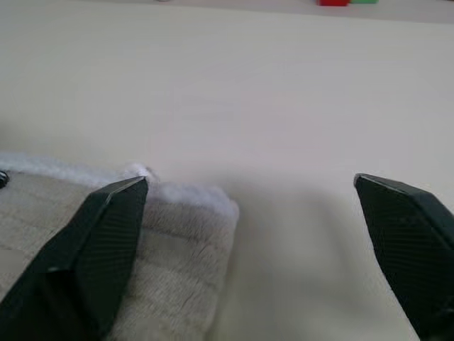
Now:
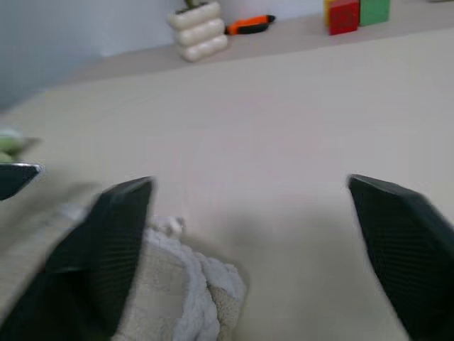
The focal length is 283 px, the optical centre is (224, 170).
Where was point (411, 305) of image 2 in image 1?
on the gripper
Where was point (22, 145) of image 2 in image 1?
out of view
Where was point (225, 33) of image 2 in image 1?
out of view
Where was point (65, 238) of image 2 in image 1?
on the gripper
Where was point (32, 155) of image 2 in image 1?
out of view
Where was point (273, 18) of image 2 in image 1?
out of view
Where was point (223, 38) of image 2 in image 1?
out of view
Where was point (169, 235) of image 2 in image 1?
hidden
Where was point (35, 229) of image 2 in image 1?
out of view
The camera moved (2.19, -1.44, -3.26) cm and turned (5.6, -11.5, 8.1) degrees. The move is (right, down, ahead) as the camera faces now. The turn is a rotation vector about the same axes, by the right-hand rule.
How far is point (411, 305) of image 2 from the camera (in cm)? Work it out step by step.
In image 1: it moves with the camera, so can't triangulate
Depth by eye ≈ 6.8 cm
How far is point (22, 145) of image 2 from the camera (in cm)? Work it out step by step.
In image 1: out of view, so can't triangulate
Depth by eye ≈ 38.8 cm
